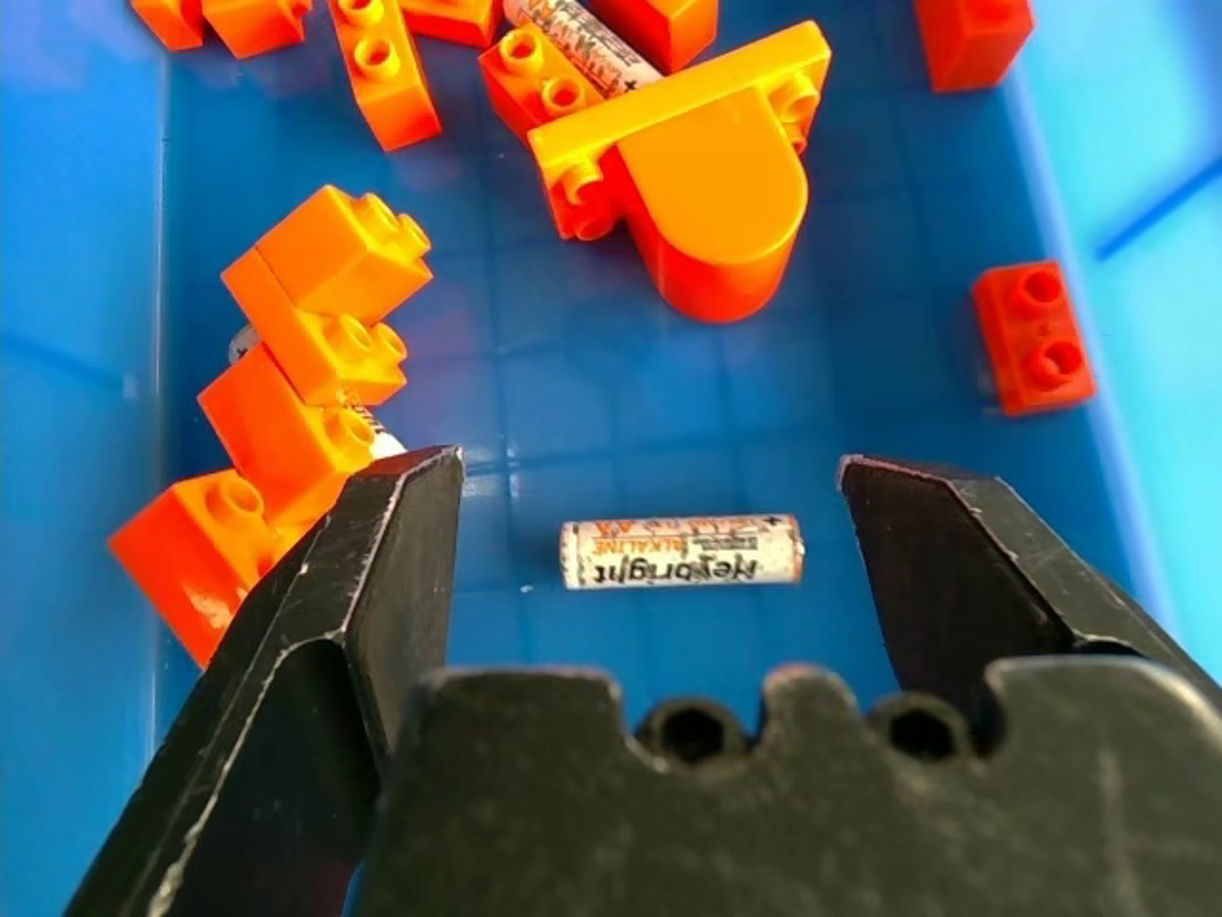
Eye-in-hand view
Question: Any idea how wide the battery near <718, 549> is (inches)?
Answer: Just about 0.5 inches.

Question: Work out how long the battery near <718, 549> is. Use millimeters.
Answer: 46 millimeters, roughly.

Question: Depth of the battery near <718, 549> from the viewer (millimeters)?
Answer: Somewhere near 142 millimeters.

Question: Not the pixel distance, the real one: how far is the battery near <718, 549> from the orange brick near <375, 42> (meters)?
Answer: I get 0.130 meters.

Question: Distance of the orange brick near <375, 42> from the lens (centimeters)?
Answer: Around 16.1 centimeters.

